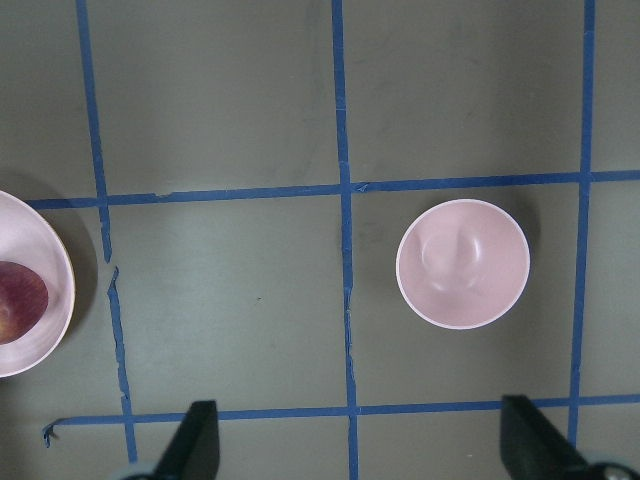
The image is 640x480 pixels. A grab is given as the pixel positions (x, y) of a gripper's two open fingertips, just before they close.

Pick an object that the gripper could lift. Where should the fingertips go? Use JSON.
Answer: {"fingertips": [[442, 336], [447, 268]]}

